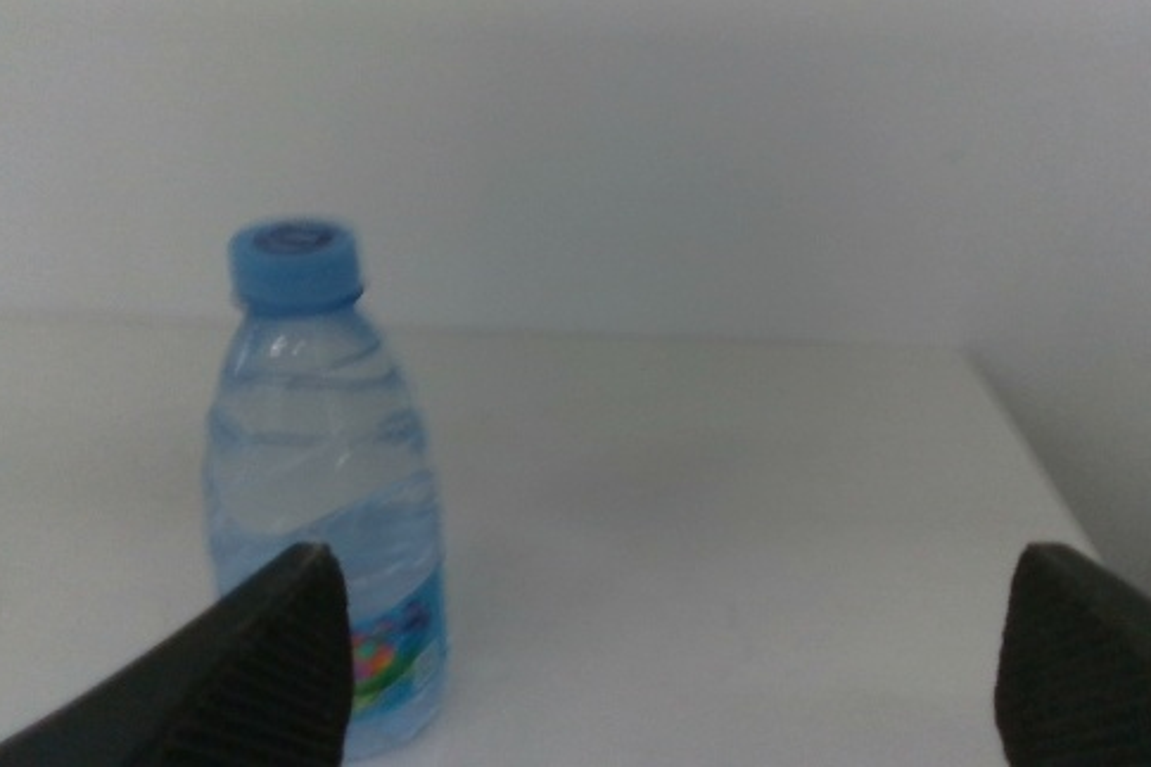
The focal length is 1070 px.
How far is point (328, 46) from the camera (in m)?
0.524
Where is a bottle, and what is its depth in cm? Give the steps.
Position in the image: (316, 468)
Edges: (207, 500), (431, 481)
Size in the image = sqrt((431 - 207)**2 + (500 - 481)**2) = 225 px
Actual size ~ 5.9 cm
Depth = focal length * actual size / size in the image = 1070 * 5.9 / 225 = 28.1 cm
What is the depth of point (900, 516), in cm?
45.6
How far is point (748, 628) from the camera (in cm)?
38.6
